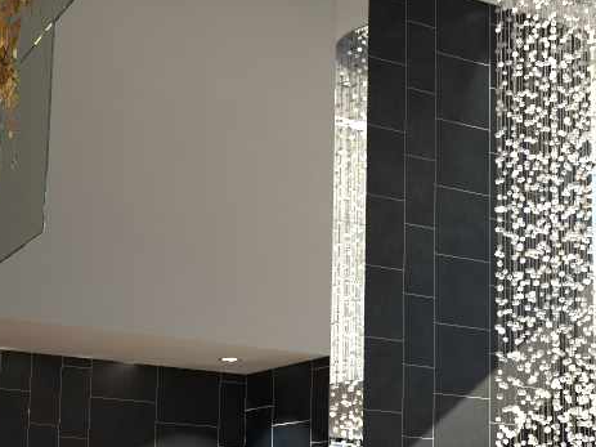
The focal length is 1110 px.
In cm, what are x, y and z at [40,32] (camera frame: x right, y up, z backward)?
(-70, 52, -307)

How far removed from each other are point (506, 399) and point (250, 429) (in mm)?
2087

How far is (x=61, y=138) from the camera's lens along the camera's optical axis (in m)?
7.59

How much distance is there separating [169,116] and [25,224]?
5.16 meters

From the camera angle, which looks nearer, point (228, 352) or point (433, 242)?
point (228, 352)

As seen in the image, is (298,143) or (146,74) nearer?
(146,74)

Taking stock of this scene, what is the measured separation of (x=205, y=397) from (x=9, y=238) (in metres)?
6.22

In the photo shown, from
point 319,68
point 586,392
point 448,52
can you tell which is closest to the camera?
point 586,392

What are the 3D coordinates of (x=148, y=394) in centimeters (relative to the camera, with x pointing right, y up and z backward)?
(-121, -138, -887)

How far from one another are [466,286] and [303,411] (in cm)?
171

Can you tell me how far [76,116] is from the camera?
768 centimetres

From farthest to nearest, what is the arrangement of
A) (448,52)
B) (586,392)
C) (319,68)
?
(448,52) > (319,68) > (586,392)

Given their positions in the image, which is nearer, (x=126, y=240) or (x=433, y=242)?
(x=126, y=240)

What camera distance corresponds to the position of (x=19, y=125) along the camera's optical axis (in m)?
3.13

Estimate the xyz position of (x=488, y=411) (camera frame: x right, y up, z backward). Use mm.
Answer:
(1517, -1511, -8991)

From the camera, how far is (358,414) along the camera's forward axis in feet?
27.4

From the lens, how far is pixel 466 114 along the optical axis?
9538 mm

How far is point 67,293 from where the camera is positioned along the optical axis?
24.1ft

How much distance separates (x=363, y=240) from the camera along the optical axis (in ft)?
28.6

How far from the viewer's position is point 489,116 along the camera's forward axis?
9666 mm

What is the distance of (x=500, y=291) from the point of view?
8.51 metres

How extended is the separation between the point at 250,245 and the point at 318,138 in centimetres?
107

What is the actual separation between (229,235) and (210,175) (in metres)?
0.45
